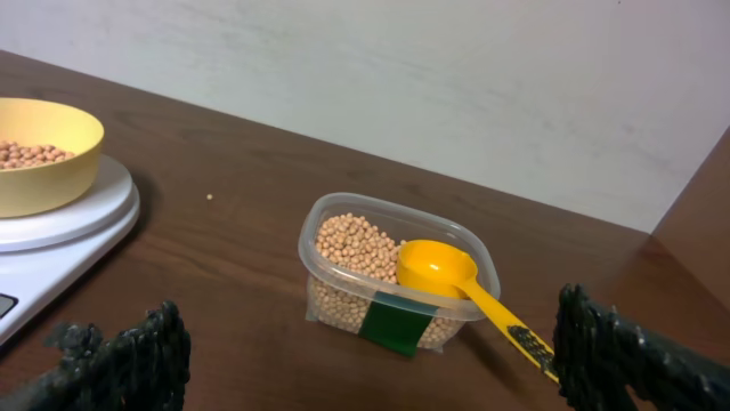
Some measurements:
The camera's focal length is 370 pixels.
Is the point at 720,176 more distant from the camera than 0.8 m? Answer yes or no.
no
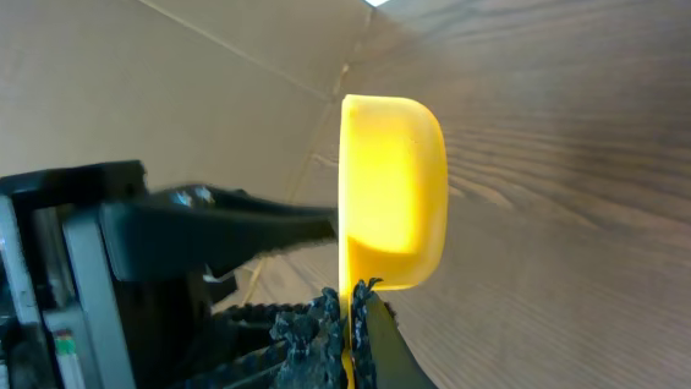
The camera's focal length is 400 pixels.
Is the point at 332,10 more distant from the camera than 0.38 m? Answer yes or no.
yes
